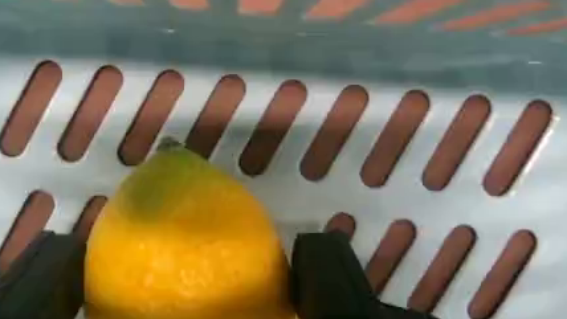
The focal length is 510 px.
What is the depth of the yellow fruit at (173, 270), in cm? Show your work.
Real span ≈ 5.1 cm
Edge pixels: (84, 270), (288, 270)
Span in the image = 288 − 84 = 204 px
Distance from the camera = focal length × real span ÷ span in the image = 510 × 5.1 ÷ 204 = 12.8 cm
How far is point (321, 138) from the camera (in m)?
0.181
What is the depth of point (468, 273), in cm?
18.3
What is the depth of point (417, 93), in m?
0.180
